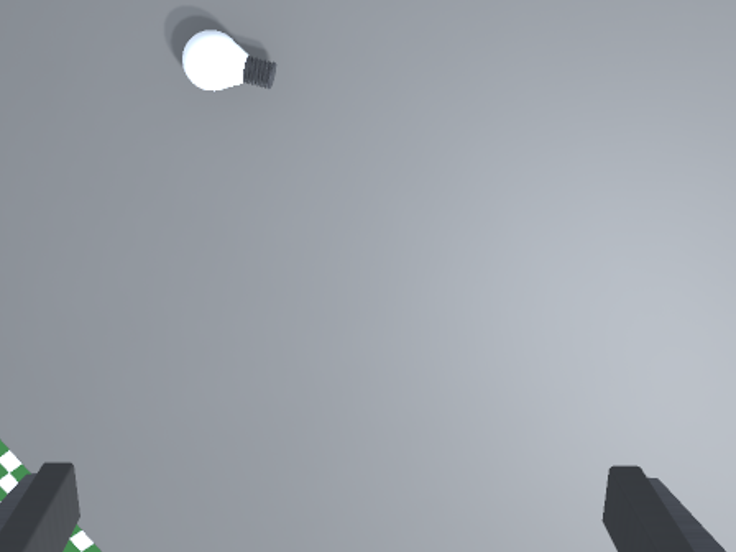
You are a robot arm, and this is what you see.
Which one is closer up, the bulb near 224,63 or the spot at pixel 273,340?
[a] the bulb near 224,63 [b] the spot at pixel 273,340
[a]

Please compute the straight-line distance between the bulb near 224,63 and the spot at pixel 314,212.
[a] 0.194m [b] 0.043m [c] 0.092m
[c]

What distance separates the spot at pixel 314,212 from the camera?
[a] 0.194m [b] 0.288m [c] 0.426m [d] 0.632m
[c]

